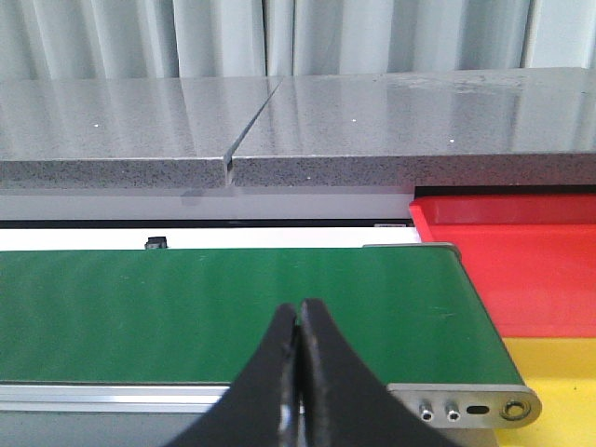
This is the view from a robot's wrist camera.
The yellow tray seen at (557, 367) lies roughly 0.296 metres from the fingertips.
